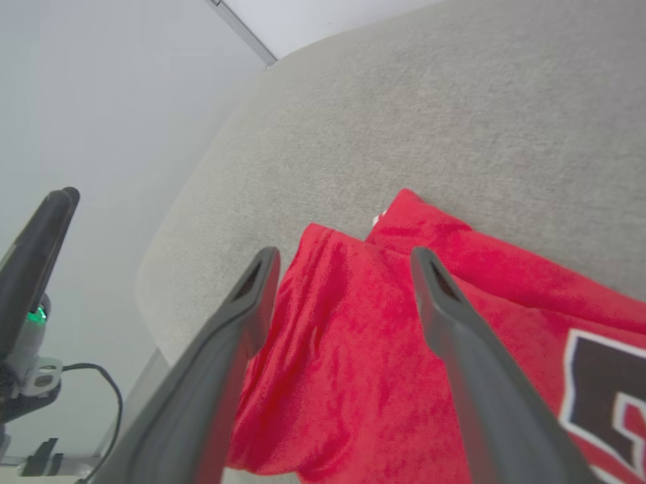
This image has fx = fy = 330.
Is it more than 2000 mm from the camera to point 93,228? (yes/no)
no
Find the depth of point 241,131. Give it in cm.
51.1 cm from the camera.
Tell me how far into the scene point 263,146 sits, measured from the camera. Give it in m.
Around 0.425 m.
